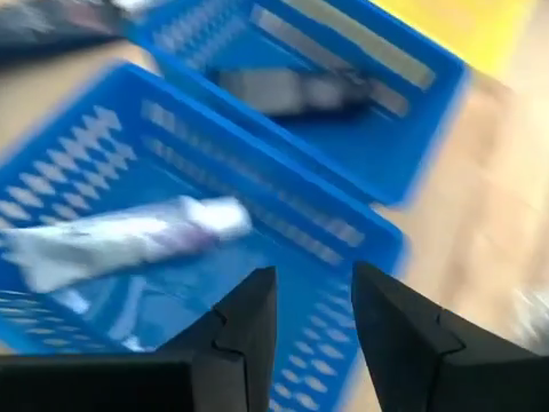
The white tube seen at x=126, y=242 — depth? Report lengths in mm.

167mm

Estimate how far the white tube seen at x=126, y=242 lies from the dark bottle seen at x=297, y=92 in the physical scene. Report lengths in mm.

131mm

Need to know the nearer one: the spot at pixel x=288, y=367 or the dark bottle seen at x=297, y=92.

the spot at pixel x=288, y=367

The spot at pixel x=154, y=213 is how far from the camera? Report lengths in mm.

174mm

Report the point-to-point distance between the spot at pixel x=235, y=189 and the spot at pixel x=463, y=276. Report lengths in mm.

147mm

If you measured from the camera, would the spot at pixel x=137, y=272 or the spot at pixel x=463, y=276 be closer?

the spot at pixel x=137, y=272

